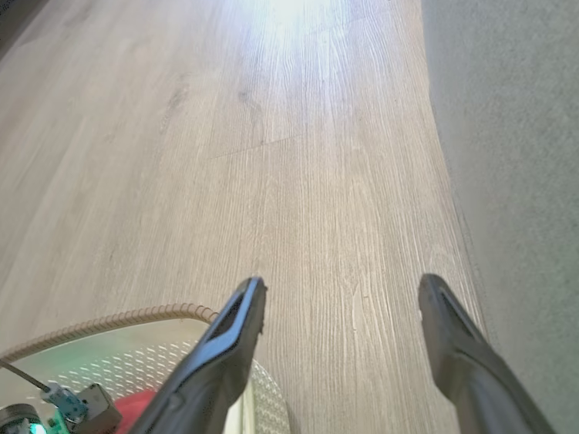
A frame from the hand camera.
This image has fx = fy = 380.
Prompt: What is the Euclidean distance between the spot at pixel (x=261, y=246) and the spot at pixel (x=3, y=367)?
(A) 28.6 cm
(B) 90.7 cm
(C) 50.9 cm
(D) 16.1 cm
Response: (A) 28.6 cm

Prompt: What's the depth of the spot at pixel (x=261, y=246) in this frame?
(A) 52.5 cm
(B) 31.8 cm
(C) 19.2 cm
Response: (A) 52.5 cm

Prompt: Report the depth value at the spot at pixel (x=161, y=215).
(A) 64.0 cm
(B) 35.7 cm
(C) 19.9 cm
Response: (A) 64.0 cm

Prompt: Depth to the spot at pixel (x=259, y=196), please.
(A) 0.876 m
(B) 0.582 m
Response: (B) 0.582 m

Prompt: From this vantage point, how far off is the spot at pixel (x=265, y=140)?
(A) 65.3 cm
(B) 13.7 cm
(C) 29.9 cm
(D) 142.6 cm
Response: (A) 65.3 cm

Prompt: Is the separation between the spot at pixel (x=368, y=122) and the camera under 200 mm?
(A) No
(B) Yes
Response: (A) No

